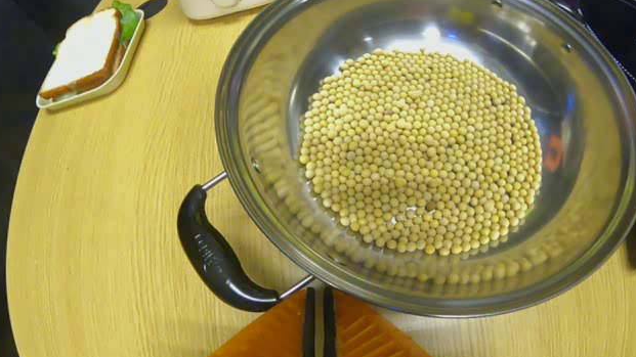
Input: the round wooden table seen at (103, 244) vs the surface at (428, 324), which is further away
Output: The round wooden table seen at (103, 244)
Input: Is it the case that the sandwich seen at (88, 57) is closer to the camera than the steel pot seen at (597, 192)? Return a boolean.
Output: False
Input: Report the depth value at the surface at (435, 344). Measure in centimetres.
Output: 17.2 centimetres
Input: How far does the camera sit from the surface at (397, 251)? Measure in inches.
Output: 7.6 inches
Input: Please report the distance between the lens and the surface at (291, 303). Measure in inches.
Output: 5.4 inches
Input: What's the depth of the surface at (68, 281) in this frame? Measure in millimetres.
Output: 218 millimetres
